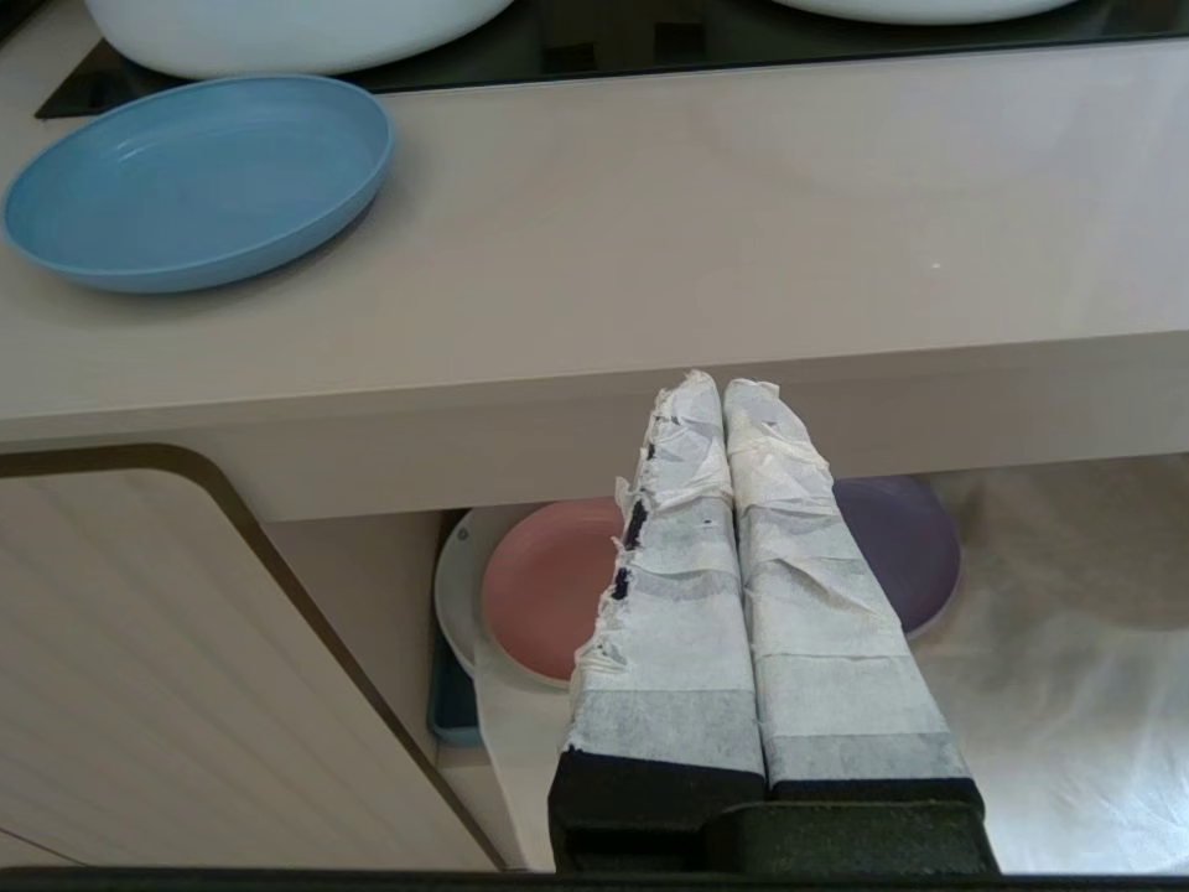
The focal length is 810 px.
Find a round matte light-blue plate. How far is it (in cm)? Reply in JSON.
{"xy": [214, 177], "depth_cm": 43.9}
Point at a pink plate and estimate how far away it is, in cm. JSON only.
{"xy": [550, 565], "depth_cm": 75.6}
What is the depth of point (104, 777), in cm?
61.6
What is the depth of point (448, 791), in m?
0.73
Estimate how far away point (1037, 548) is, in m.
0.75
